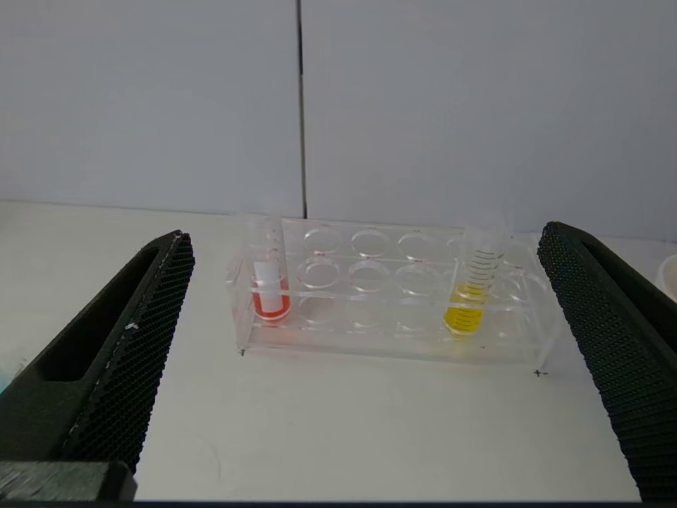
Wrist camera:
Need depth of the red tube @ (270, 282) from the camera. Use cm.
32.5 centimeters.
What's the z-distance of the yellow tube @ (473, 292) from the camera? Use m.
0.326 meters.
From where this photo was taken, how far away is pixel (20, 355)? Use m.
0.353 meters.
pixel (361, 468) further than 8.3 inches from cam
Yes.
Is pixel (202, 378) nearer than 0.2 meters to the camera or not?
No.
